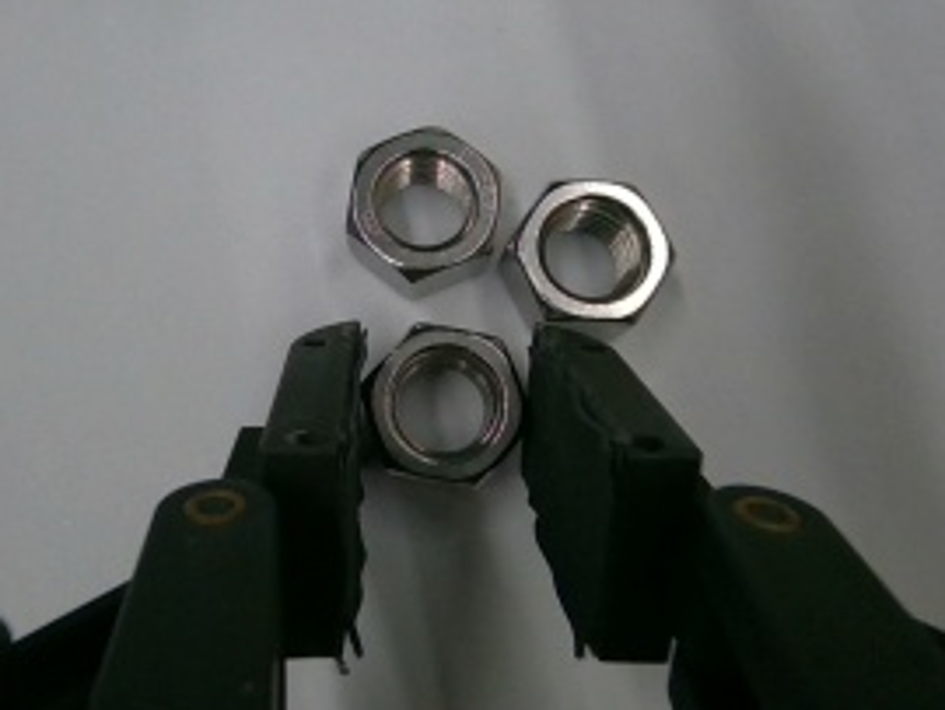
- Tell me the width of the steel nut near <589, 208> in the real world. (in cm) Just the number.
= 2.4
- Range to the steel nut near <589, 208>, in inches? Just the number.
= 4.5
